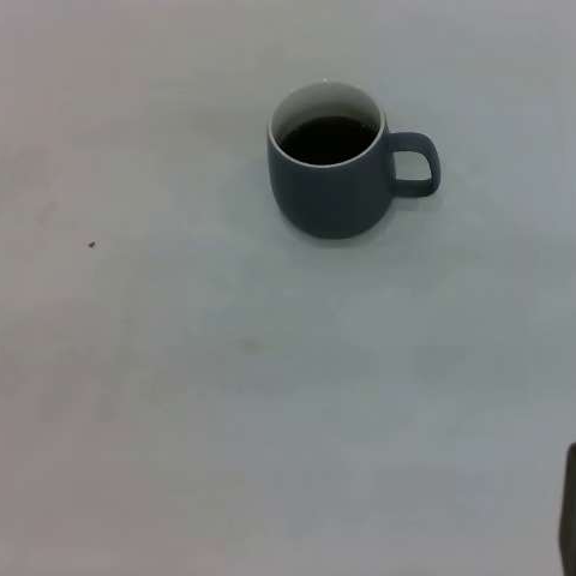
For a two-finger grasp, how wide is the cup near 331,180?
A. 23 millimeters B. 204 millimeters C. 48 millimeters D. 99 millimeters
Answer: D.
